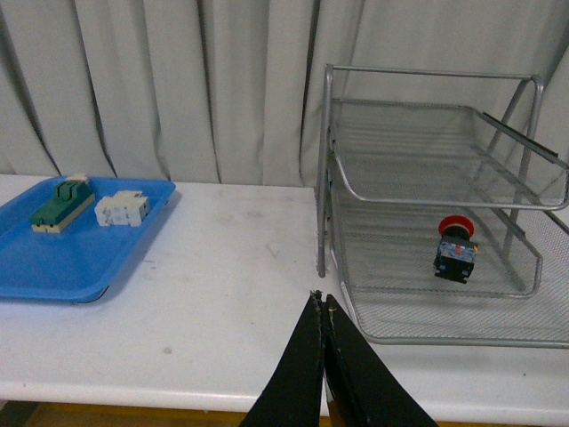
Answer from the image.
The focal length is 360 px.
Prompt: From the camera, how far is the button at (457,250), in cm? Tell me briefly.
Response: Looks like 38.7 cm.

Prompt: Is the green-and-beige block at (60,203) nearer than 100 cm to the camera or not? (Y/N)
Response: Y

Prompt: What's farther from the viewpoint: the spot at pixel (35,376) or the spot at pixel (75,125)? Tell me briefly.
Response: Probably the spot at pixel (75,125).

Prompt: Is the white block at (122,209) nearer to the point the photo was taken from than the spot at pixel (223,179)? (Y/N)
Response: Y

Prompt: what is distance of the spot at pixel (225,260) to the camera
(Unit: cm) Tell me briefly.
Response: Looks like 52.8 cm.

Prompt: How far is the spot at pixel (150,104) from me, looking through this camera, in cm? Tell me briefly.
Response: The spot at pixel (150,104) sits about 64.3 cm away.

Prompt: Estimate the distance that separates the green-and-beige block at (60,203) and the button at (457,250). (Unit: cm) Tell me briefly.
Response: 61.2 cm

